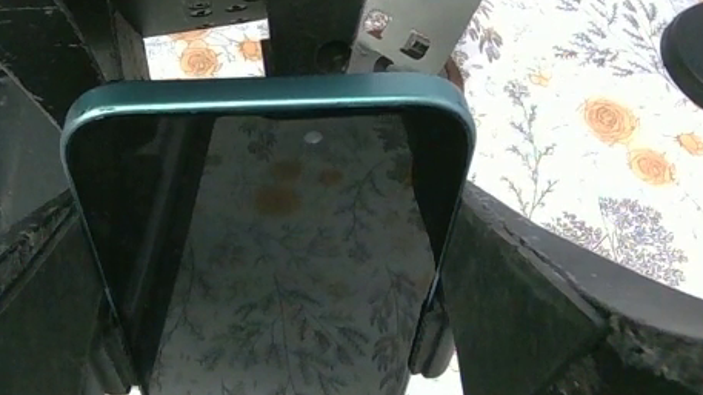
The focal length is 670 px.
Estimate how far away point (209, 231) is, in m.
0.125
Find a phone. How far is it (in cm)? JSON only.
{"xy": [269, 186], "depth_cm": 11.9}
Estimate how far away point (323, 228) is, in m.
0.125
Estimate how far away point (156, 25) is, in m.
0.179
